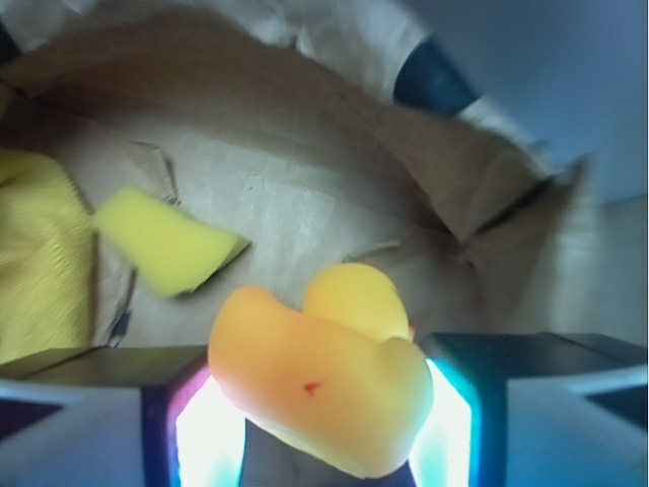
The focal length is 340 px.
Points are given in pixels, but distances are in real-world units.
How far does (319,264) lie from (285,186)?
46 mm

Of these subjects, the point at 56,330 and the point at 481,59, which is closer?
the point at 56,330

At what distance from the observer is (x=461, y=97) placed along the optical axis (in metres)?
0.075

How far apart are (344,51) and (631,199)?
0.193m

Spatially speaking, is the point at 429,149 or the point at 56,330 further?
the point at 56,330

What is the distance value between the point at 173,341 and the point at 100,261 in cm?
5.6

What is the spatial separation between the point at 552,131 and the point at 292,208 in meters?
0.160

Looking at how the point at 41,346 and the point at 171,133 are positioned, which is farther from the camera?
the point at 171,133

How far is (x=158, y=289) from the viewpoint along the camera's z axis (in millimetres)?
146

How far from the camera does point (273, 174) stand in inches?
7.06

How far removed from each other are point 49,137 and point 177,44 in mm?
97

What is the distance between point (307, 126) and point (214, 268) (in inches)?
3.36

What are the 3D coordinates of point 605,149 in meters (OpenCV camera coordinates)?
(0.169, -0.056, 0.174)

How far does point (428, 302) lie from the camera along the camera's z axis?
0.588 ft

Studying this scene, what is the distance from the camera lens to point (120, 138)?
172 millimetres

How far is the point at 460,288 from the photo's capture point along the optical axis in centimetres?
17.4

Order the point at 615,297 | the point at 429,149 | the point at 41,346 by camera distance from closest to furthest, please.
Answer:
1. the point at 429,149
2. the point at 41,346
3. the point at 615,297

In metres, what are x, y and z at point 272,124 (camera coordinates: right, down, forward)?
(-0.019, -0.064, 0.171)

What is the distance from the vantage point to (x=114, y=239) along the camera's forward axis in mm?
141

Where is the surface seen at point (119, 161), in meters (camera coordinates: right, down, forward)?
(-0.100, -0.046, 0.172)

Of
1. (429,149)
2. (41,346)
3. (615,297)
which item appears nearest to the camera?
(429,149)

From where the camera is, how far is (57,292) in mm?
140

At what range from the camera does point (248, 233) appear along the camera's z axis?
17.8 centimetres
